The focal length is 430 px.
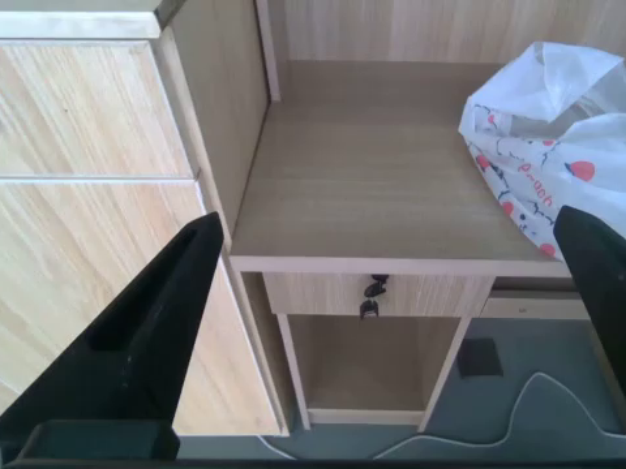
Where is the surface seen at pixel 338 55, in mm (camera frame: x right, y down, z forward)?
(47, -321, 776)

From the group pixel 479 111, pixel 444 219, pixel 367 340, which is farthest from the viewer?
pixel 367 340

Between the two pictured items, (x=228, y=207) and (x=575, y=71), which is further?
(x=575, y=71)

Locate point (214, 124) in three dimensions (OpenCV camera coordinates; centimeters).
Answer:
(-9.8, -11.0, 44.3)

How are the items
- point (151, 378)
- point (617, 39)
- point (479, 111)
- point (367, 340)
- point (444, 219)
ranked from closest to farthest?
point (151, 378) → point (444, 219) → point (479, 111) → point (617, 39) → point (367, 340)

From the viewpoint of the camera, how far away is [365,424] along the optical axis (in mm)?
1036

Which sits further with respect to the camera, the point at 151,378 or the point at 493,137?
the point at 493,137

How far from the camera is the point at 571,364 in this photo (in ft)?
3.603

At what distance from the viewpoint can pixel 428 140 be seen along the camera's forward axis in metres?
0.621

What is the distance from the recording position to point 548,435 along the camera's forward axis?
992mm

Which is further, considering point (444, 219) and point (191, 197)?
point (444, 219)

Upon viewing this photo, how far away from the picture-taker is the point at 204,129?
1.350ft

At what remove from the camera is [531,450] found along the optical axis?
978 millimetres

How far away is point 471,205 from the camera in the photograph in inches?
20.92

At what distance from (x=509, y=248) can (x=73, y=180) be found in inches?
18.42

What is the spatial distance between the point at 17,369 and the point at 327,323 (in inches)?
24.32

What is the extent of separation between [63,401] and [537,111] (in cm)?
67.5

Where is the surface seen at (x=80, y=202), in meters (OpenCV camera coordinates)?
(-0.237, -0.032, 0.459)

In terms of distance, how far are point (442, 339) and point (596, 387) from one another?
629 mm

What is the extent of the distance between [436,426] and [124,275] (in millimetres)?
832

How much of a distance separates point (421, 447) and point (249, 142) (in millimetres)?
831

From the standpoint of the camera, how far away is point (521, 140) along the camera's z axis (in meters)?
0.482

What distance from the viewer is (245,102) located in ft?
1.865
